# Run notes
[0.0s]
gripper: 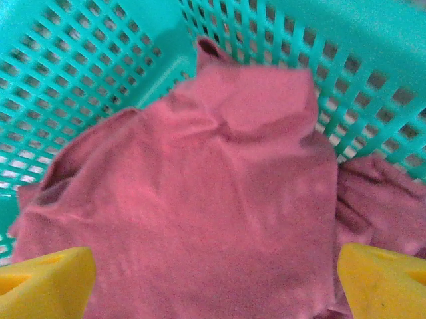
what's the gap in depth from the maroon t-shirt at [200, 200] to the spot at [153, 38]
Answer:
4.6 cm
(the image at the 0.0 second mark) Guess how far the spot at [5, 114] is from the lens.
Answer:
17.2 cm
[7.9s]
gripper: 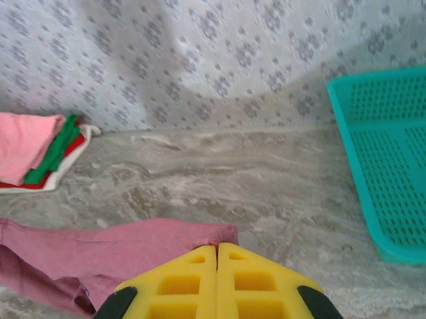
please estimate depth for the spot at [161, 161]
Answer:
58.7 cm
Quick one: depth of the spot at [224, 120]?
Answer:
63.3 cm
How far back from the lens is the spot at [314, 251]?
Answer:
38.3 cm
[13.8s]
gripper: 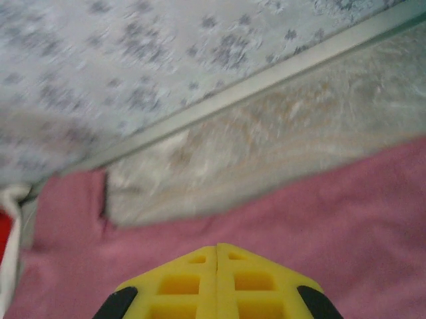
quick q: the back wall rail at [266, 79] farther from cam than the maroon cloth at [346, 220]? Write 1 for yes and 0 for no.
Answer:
1
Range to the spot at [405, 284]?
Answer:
18.6 cm
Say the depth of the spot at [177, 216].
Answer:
29.0 cm
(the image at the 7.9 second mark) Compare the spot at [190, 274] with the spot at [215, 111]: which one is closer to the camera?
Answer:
the spot at [190, 274]
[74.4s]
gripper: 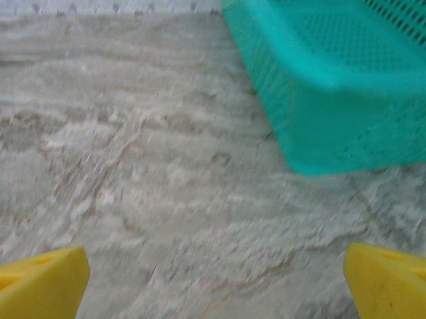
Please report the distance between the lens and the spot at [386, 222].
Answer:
16.7 cm
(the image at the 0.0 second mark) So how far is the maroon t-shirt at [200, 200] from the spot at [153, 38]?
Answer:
13.4 cm
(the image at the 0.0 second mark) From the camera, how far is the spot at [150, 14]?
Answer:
18.3 cm
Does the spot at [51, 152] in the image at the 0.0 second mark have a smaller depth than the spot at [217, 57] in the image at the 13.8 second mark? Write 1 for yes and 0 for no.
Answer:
1
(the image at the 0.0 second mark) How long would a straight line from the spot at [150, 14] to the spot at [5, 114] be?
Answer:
12.0 cm
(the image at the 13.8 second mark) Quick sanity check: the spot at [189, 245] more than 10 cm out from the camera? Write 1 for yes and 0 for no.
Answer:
1
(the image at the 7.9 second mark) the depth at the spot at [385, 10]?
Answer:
40.9 cm
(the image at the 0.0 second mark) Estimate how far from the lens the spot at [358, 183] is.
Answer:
13.4 cm
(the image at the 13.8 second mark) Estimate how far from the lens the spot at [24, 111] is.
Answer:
27.7 cm
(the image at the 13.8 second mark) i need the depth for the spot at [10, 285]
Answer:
40.0 cm
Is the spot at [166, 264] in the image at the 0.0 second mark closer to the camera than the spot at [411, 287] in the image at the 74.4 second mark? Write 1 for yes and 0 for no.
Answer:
0
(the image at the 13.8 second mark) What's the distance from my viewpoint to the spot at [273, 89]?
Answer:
26.7 cm
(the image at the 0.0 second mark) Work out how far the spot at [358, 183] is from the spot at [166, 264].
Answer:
11.9 cm
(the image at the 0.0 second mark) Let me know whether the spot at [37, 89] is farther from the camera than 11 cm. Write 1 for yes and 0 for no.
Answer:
1
